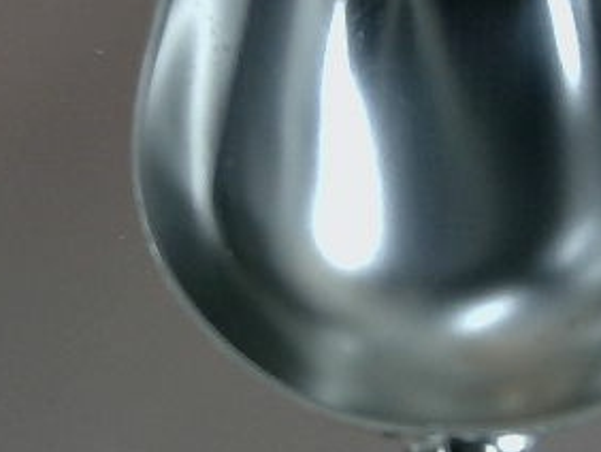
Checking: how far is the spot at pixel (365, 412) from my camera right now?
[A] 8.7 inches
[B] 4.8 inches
B
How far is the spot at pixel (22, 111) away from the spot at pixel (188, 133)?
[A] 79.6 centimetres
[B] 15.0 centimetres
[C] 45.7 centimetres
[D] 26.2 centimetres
D
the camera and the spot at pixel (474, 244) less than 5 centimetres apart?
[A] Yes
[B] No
B
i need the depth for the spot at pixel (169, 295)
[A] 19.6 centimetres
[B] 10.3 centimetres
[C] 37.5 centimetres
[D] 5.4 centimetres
C
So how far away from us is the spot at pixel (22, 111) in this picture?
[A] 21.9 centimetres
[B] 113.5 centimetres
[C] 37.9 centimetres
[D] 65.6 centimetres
C
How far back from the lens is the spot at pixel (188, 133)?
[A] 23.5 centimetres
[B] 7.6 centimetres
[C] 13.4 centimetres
C
